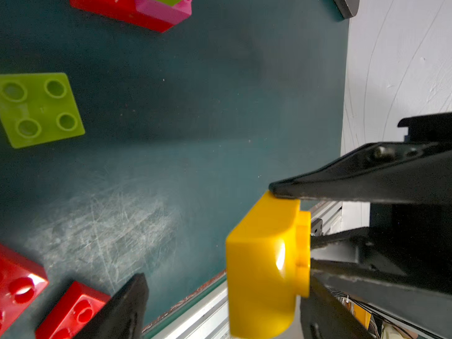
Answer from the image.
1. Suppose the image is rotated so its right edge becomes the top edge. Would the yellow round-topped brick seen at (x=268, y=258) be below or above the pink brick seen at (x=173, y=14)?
above
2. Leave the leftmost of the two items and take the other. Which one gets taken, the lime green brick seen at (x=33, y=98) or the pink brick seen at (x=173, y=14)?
the pink brick
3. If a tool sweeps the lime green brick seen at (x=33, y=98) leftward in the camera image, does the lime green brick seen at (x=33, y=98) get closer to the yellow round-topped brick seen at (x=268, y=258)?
no
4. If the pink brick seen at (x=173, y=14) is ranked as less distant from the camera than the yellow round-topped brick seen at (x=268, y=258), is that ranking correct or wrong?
wrong
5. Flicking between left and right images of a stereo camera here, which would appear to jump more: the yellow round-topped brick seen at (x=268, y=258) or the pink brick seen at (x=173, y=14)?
the yellow round-topped brick
